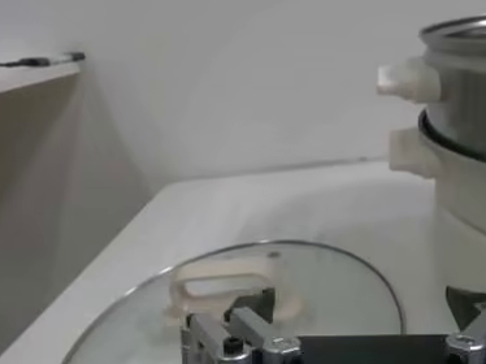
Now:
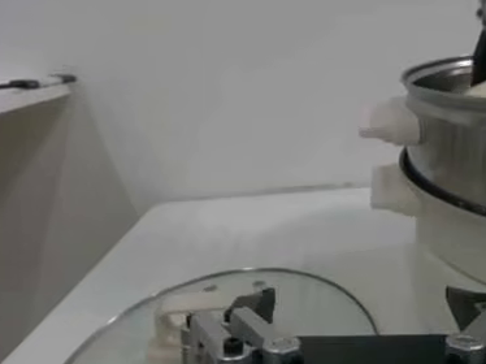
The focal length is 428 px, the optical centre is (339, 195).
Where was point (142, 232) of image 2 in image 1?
[156, 209]
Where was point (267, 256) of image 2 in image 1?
[281, 230]
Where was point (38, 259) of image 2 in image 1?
[55, 240]
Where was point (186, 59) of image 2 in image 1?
[195, 32]
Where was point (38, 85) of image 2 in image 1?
[48, 62]
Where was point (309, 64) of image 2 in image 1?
[320, 34]
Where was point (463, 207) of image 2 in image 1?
out of view
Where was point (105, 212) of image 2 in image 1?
[120, 192]
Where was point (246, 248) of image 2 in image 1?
[260, 223]
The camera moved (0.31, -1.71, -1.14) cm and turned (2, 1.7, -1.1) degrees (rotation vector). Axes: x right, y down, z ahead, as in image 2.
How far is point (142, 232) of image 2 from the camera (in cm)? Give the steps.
Same point in image 1: (156, 209)
Lens distortion: small
Without the rotation = (156, 209) rotated by (-2, -1.7, 1.1) degrees = (140, 221)
Parallax in y = 221 − 232 = -11 px
Pixels from centre = 221 − 195 = 26 px
Depth = (focal length × move down − pixels from centre × move ahead) ÷ parallax = (428 × (-1.71) − 26 × (-1.14)) ÷ (-11) = (-731.88 − (-29.64)) ÷ (-11) = -702.24 ÷ (-11) = 63.8 cm
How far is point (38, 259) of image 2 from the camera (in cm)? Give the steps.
Same point in image 1: (55, 240)
Lens distortion: small
Without the rotation = (55, 240) rotated by (-2, -1.7, 1.1) degrees = (34, 251)
Parallax in y = 251 − 259 = -8 px, too small to triangulate
Depth ≈ 77.1 cm
